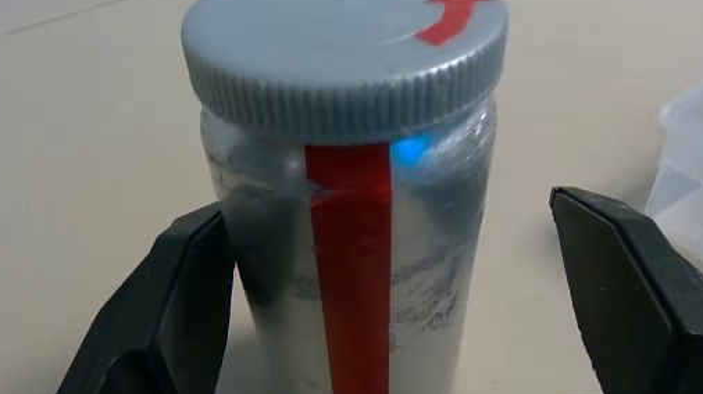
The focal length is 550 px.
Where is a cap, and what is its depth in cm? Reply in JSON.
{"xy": [360, 47], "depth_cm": 7.1}
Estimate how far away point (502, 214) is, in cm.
21.7
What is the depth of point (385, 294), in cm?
9.0
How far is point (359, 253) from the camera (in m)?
0.083
